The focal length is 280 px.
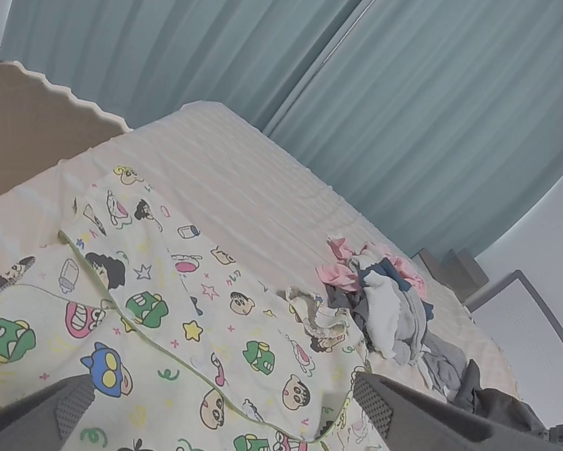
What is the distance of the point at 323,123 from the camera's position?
4.522 feet

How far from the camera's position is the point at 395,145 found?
57.03 inches

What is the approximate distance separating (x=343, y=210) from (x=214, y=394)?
996 mm

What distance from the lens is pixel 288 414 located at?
0.286 m

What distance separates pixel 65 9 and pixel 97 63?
0.355 metres

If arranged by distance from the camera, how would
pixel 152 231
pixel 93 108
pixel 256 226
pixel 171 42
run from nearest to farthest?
pixel 152 231
pixel 256 226
pixel 171 42
pixel 93 108

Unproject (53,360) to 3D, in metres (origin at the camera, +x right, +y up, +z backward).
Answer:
(-0.188, -0.115, -0.166)

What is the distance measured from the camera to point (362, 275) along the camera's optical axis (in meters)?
0.610

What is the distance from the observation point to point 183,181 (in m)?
0.515

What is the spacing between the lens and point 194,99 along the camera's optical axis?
1.290 metres

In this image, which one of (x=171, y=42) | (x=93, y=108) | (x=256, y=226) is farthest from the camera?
(x=93, y=108)

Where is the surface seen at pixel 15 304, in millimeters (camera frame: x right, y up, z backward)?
(-218, -65, -157)

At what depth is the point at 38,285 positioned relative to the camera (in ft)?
0.631

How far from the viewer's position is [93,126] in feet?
3.813

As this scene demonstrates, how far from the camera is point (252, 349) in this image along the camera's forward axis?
0.337 m

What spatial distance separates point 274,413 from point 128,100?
1.559 meters

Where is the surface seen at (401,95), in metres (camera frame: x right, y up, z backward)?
(0.617, 0.643, -1.310)

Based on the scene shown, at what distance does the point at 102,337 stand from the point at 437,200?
6.061 feet

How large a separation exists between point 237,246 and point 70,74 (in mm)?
1529

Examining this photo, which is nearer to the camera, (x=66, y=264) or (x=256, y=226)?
(x=66, y=264)

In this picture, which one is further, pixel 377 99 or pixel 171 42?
pixel 377 99

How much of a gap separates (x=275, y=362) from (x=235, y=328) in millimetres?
72
